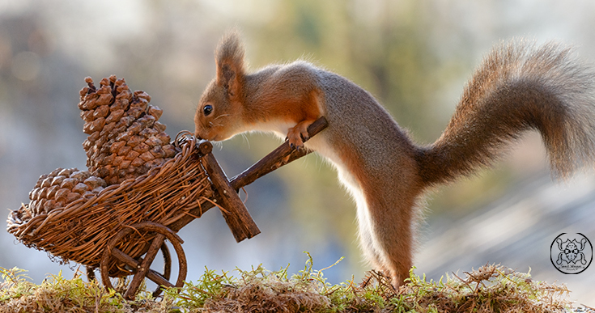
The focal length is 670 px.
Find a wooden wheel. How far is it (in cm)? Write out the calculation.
Location: (145, 260)
Endpoints: (99, 265), (184, 253)
Apparent size = sqrt((184 - 99)^2 + (265 - 253)^2) = 86 px
Actual size: about 6.9 cm
Distance = focal length * actual size / apparent size = 670 * 6.9 / 86 = 53.8 cm
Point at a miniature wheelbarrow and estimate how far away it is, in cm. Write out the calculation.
Location: (142, 203)
Endpoints: (20, 239), (324, 128)
Apparent size = sqrt((324 - 20)^2 + (239 - 128)^2) = 324 px
Actual size: about 26.0 cm
Distance = focal length * actual size / apparent size = 670 * 26.0 / 324 = 53.8 cm
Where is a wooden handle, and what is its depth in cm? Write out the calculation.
Location: (276, 158)
Endpoints: (233, 187), (328, 123)
Apparent size = sqrt((328 - 233)^2 + (187 - 123)^2) = 115 px
Actual size: about 9.8 cm
Distance = focal length * actual size / apparent size = 670 * 9.8 / 115 = 57.1 cm
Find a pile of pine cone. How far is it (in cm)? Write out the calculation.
Location: (107, 146)
Endpoints: (29, 217), (149, 96)
Apparent size = sqrt((149 - 29)^2 + (217 - 96)^2) = 170 px
Actual size: about 13.9 cm
Distance = focal length * actual size / apparent size = 670 * 13.9 / 170 = 54.8 cm
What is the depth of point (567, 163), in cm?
54.7
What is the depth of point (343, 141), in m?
0.61
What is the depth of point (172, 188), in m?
0.54
